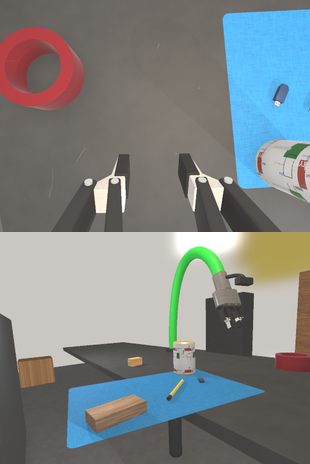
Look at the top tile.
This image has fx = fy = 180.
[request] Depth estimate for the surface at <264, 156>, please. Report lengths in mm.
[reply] About 281 mm from the camera.
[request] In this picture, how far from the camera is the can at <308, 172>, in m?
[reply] 0.208 m or so.
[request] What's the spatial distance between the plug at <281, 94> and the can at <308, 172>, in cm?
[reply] Just about 14.0 cm.
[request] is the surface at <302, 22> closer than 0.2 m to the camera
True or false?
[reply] false
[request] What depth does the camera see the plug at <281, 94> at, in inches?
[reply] Estimated at 12.0 in.
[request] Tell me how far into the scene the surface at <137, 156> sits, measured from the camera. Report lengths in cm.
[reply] Its depth is about 28.8 cm.
